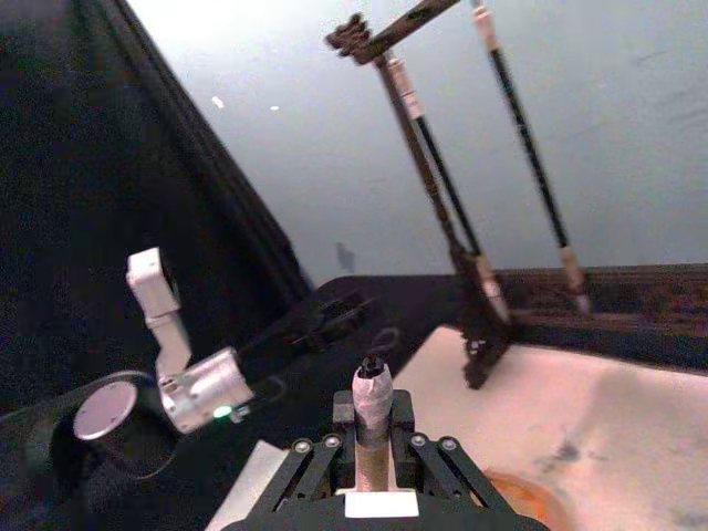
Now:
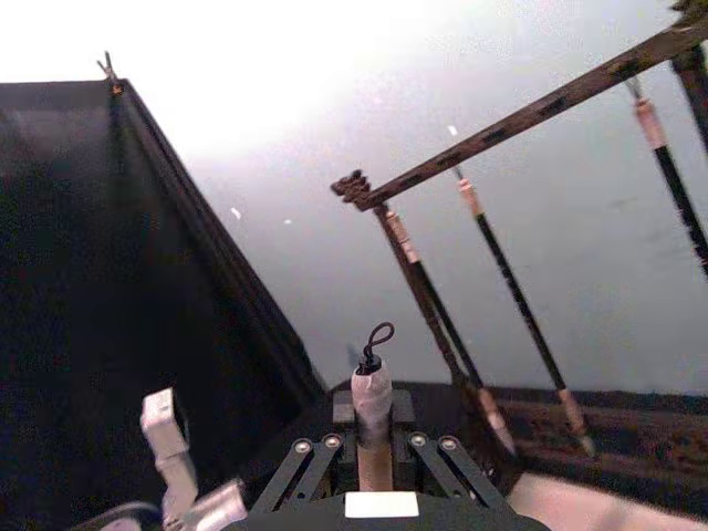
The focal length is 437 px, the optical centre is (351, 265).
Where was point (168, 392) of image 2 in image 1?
[155, 251]
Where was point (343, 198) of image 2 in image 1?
[340, 51]
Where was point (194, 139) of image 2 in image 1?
[169, 16]
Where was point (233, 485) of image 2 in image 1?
[226, 352]
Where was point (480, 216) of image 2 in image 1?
[495, 52]
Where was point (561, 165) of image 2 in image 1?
[580, 17]
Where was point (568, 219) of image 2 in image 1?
[580, 83]
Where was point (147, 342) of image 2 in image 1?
[133, 238]
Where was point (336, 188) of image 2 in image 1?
[332, 40]
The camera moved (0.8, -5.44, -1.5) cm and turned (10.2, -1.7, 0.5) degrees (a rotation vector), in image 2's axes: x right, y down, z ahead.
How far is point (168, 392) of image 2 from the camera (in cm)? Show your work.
In image 1: (155, 251)
Lens distortion: small
With the camera's turn undone = (155, 251) rotated by (-10.2, 1.7, -0.5) degrees = (169, 331)
Shift in y = 331 - 392 = -61 px
Pixels from centre = 331 - 265 = 66 px
Depth = (focal length * move down - pixels from centre * move ahead) / shift = (437 * (-5.44) - 66 * (-1.5)) / (-61) = (-2377.28 - (-99)) / (-61) = -2278.28 / (-61) = 37.3 cm
